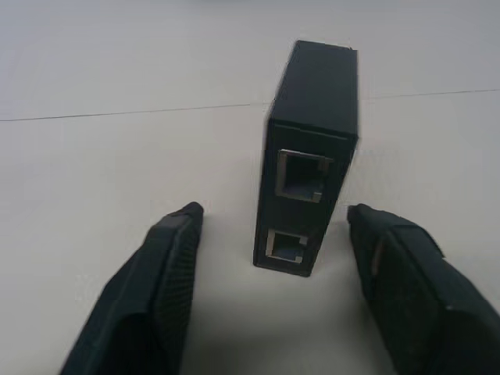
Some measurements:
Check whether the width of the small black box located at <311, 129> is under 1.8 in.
Yes

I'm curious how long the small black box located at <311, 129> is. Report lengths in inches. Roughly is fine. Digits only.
3

